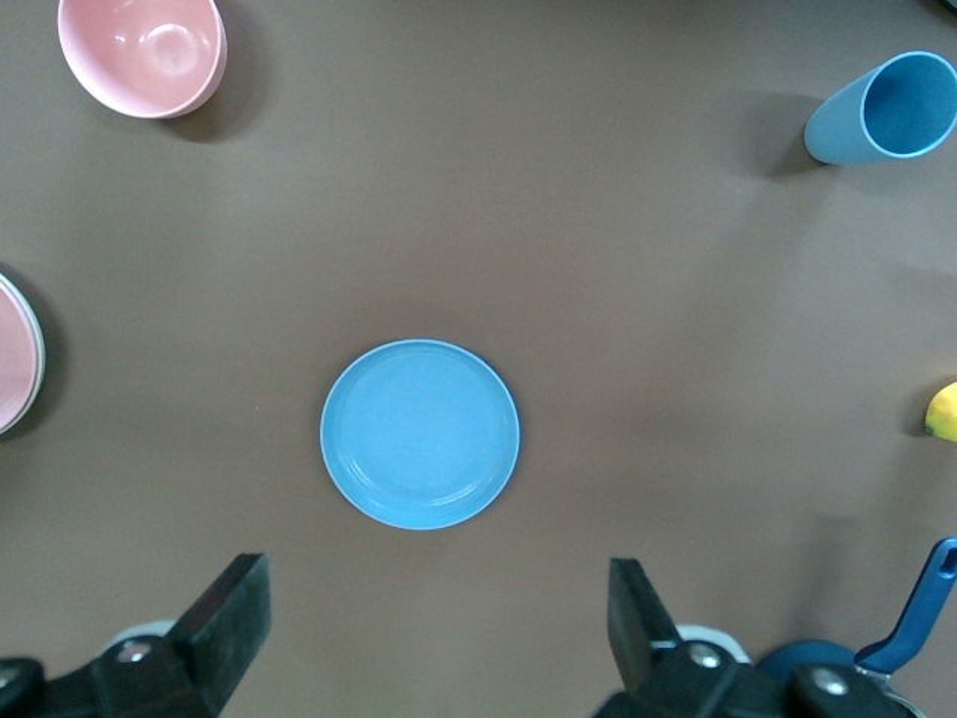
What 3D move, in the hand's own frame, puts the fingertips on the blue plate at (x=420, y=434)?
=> 49 mm left, then 66 mm down, then 431 mm forward.
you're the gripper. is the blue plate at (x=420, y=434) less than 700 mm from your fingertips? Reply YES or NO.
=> YES.
